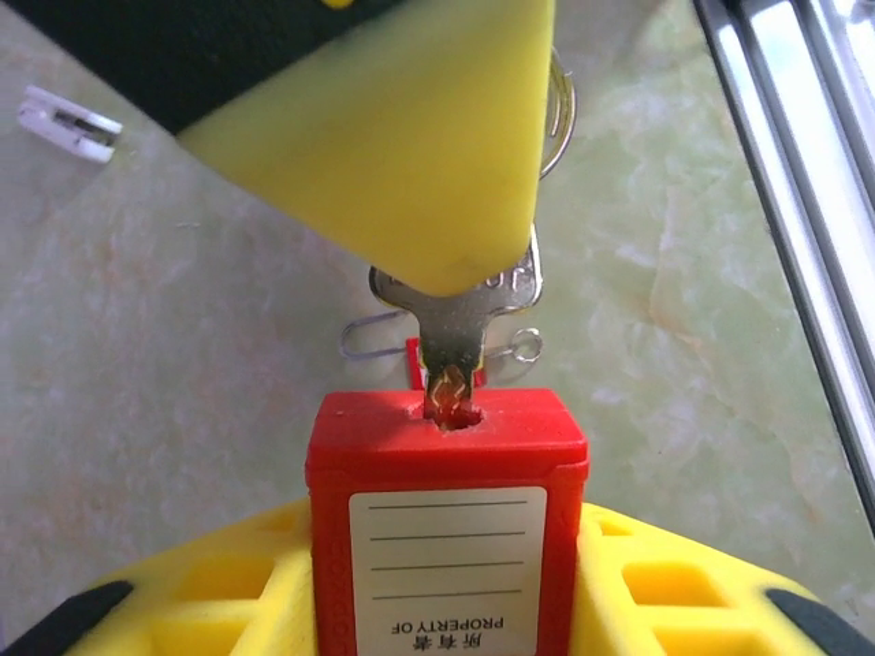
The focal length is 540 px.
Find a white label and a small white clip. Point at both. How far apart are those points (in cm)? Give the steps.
White label: pixel (447, 559), depth ≈ 7.1 cm
Small white clip: pixel (64, 123), depth ≈ 46.8 cm
Offset across the image ≈ 39.1 cm
Depth offset = 46.8 − 7.1 = 39.7 cm
Distance = √(offset across the image² + depth offset²) = √(39.1² + 39.7²) = 55.7 cm
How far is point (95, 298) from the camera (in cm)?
48.2
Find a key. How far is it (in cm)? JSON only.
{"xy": [454, 321], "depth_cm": 7.6}
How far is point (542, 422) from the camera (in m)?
0.08
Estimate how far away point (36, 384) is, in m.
0.50
